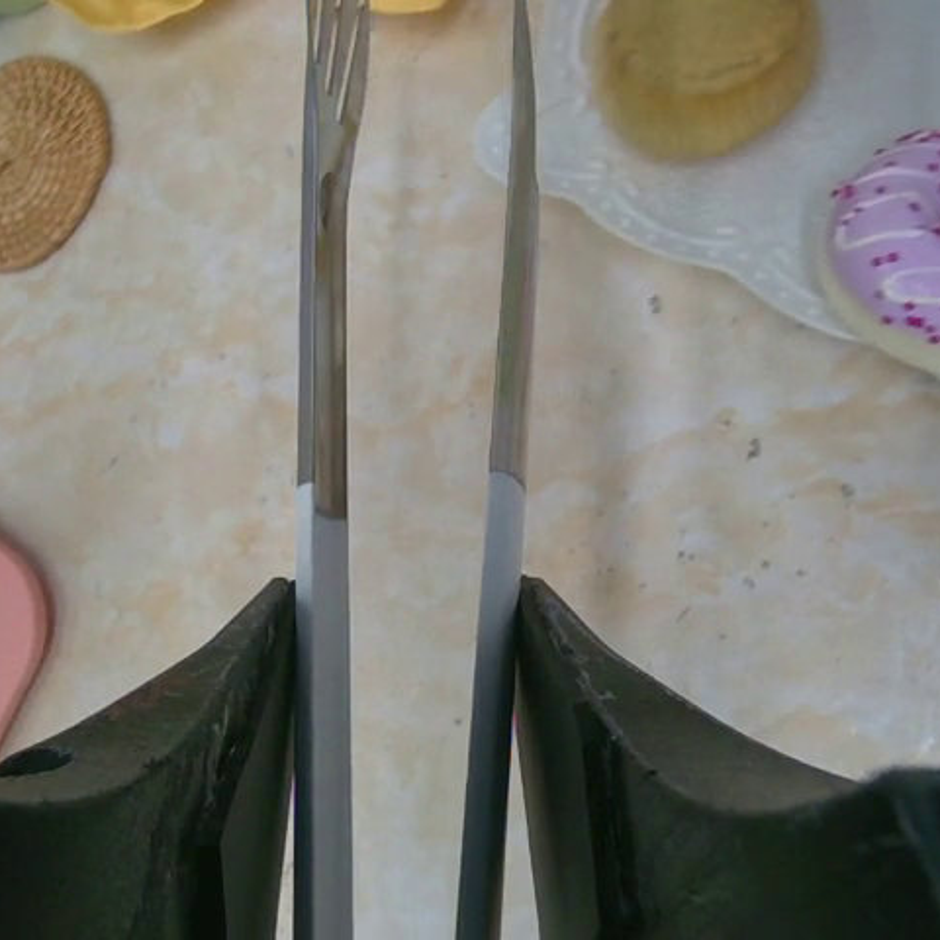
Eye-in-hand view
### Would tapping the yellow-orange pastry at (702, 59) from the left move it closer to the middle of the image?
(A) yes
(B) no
(B) no

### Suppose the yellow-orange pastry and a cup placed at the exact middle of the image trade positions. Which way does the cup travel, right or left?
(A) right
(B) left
(A) right

